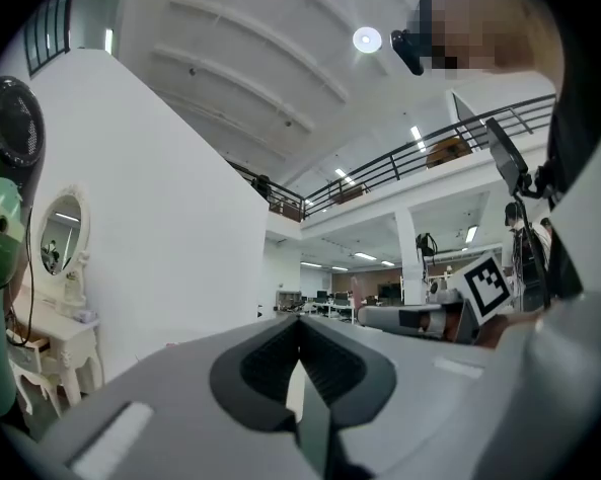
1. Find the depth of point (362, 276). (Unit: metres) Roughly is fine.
Along the camera's viewing axis, point (362, 276) is 6.75 m out.
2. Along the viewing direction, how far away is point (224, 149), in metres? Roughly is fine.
From the viewpoint of this photo, point (224, 149) is 5.07 m away.
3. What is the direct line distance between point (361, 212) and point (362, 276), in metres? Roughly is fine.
The distance separating point (361, 212) and point (362, 276) is roughly 4.91 m.
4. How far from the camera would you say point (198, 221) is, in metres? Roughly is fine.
The z-distance from the camera to point (198, 221) is 1.11 m.
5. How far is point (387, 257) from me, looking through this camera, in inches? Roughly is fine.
From where the picture was taken, point (387, 257) is about 227 in away.
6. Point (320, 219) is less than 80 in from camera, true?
Nope.
